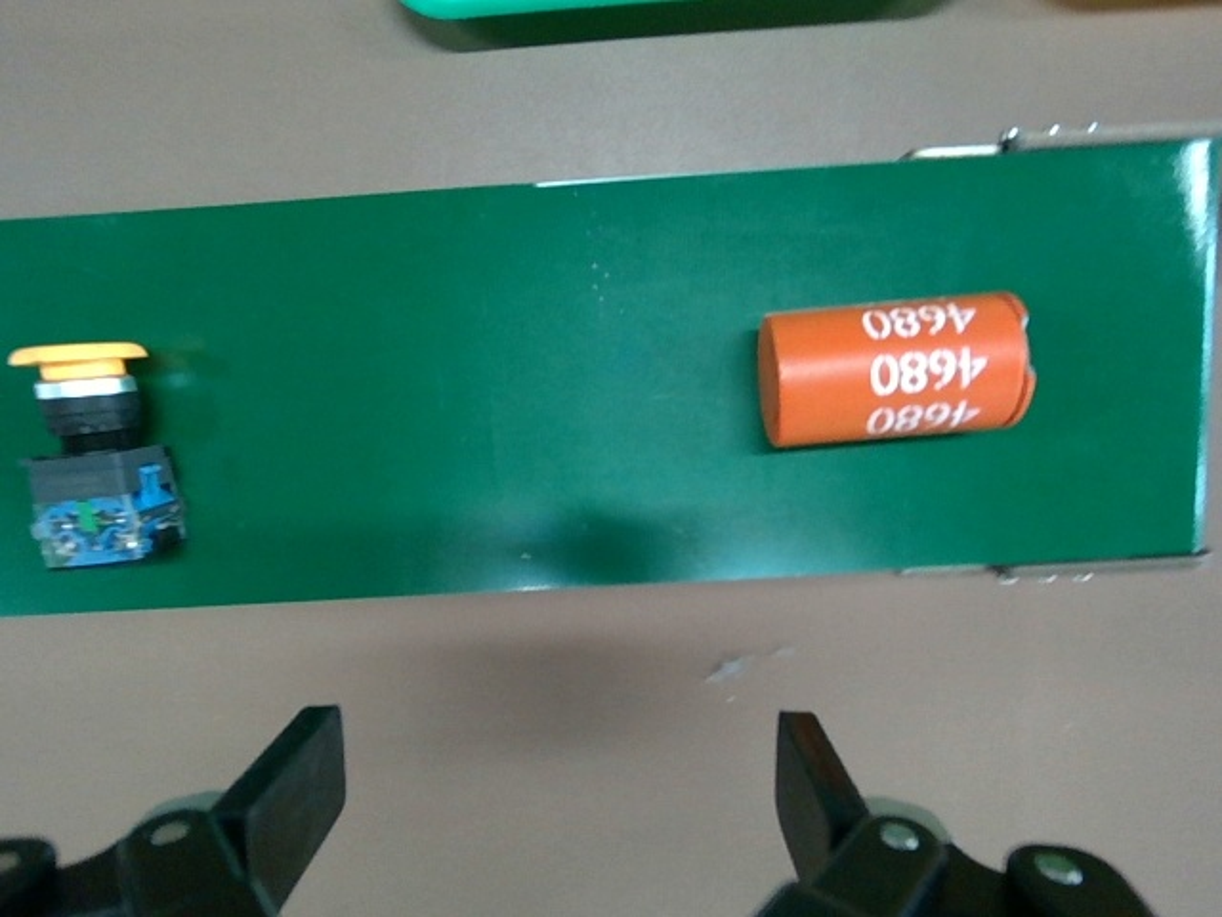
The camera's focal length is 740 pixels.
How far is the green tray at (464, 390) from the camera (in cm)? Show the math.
Actual size ≈ 14.5 cm
Edges: (598, 184), (619, 581)
Size in pixels = √((619 - 598)² + (581 - 184)²) = 398 px
Distance from the camera = focal length · actual size / size in pixels = 740 · 14.5 / 398 = 27.0 cm
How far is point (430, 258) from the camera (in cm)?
26.6
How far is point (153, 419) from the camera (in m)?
0.277
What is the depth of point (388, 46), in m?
0.323
